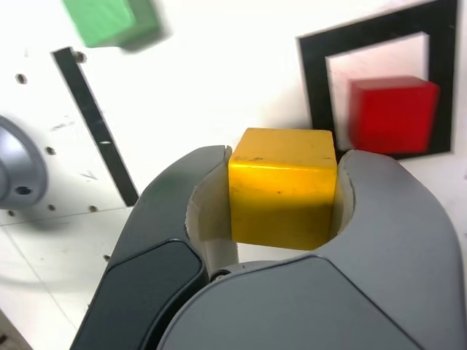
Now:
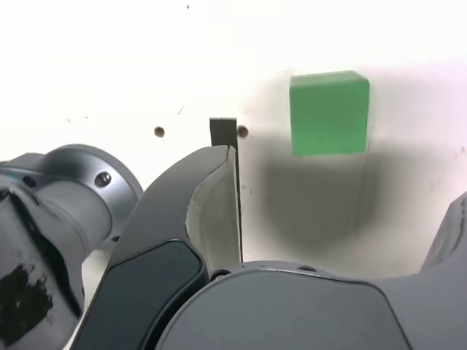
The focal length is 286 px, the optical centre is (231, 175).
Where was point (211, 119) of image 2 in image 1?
[52, 53]
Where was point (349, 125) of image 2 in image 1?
out of view
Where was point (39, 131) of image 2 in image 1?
out of view
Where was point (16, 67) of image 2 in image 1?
out of view
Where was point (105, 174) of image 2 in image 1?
out of view
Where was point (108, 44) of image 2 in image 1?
out of view
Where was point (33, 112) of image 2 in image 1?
out of view
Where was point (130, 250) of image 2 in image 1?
on the gripper
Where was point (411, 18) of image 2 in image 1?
out of view
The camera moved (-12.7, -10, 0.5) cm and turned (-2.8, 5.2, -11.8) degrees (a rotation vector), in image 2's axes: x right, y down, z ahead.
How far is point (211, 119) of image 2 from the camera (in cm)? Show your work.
Match in image 1: (52, 53)
Lens distortion: small
Without the rotation = (52, 53) rotated by (2.8, -5.2, 11.8) degrees = (42, -12)
Parallax in x = 42 - 211 = -169 px
Pixels from centre = 42 - 231 = -189 px
Depth = (focal length * move right - pixels from centre * move ahead) / parallax = (286 * (-12.7) - (-189) * 0.5) / (-169) = (-3632.2 - (-94.5)) / (-169) = -3537.7 / (-169) = 20.9 cm
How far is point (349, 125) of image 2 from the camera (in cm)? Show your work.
Match in image 1: out of view, so can't triangulate
Depth by eye: about 15.2 cm
